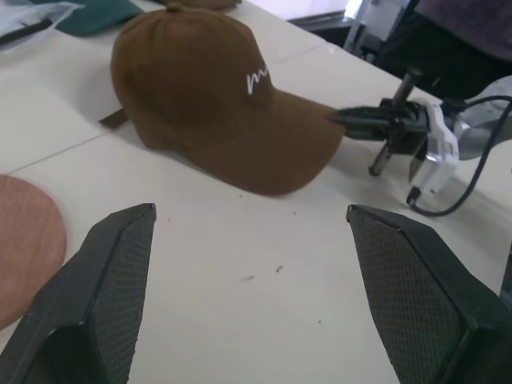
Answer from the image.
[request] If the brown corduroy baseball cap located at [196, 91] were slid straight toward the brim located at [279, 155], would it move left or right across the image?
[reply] right
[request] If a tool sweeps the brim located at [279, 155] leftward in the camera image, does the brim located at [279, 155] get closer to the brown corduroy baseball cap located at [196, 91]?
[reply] yes
